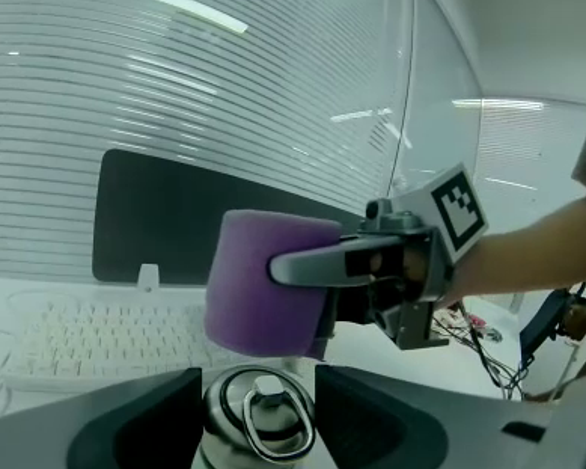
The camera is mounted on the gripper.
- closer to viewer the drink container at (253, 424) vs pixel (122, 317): The drink container at (253, 424).
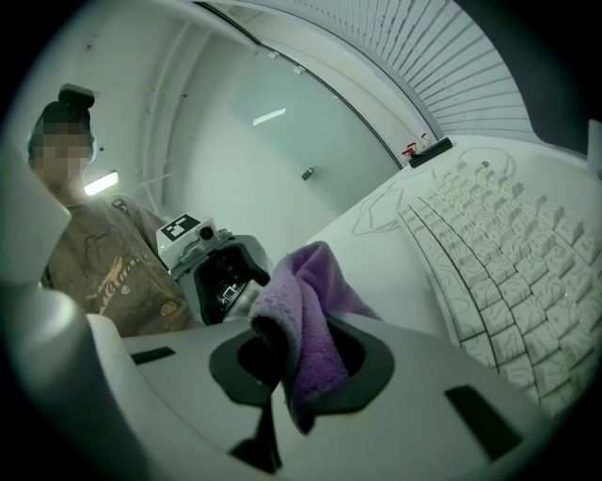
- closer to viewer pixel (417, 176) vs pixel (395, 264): Pixel (395, 264).
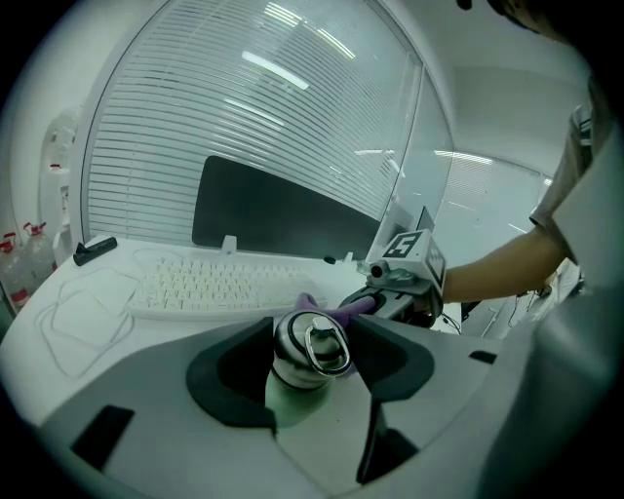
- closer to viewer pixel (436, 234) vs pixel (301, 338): Pixel (301, 338).
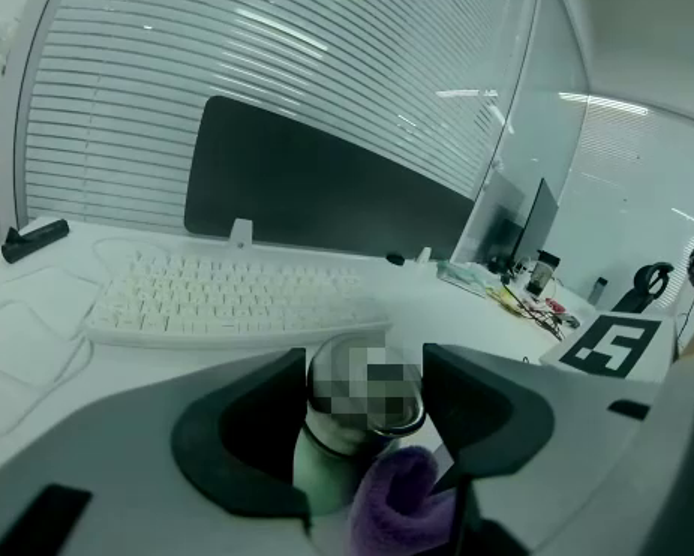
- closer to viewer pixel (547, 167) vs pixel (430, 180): Pixel (430, 180).
